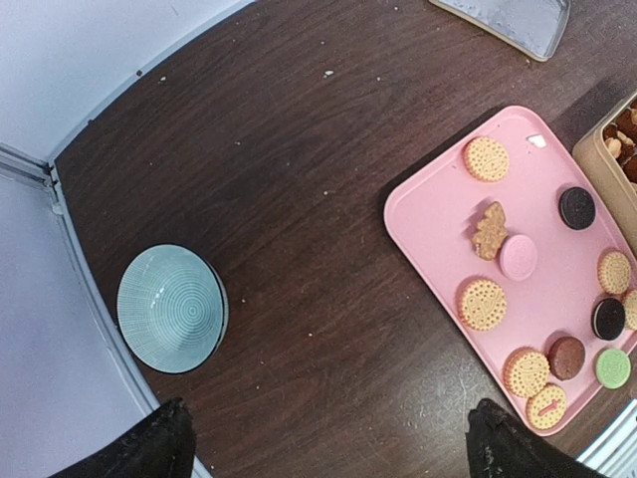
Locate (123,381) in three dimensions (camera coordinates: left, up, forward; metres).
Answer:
(0.254, -0.166, 0.344)

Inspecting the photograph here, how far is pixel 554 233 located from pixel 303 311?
0.882ft

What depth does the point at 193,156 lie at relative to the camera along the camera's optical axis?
0.338 metres

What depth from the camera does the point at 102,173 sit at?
34.9 centimetres

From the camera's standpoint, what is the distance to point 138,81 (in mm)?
363

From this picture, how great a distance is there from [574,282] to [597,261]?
0.042 metres

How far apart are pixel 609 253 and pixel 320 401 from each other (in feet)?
1.138

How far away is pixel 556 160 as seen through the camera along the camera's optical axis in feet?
0.987

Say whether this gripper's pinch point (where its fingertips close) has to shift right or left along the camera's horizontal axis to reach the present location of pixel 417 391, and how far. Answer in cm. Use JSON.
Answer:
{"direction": "right", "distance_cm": 8.4}

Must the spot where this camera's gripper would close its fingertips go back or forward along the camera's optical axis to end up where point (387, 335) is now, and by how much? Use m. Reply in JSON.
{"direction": "forward", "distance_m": 0.206}

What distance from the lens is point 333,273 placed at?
1.017 feet

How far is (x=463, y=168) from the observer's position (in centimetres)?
30.8

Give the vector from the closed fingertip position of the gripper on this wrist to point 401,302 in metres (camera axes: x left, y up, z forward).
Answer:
(-0.067, 0.004, 0.208)

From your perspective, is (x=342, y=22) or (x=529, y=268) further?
(x=342, y=22)

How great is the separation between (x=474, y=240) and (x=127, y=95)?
17.89 inches

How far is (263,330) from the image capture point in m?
0.309

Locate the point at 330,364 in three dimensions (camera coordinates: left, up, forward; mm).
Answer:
(-3, -108, 299)

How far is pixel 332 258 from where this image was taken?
0.312 metres

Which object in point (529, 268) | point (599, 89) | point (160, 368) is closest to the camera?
point (160, 368)

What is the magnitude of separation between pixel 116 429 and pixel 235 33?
1.629ft

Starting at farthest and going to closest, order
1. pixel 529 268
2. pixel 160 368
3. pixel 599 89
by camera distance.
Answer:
pixel 599 89, pixel 529 268, pixel 160 368

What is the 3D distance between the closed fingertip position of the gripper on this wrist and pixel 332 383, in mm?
217

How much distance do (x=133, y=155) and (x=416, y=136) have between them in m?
0.324

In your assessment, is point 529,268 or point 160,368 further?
point 529,268

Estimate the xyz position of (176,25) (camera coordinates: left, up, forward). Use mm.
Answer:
(204, 303, 353)

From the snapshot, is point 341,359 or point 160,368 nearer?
point 160,368

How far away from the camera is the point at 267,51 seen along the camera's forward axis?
349 mm
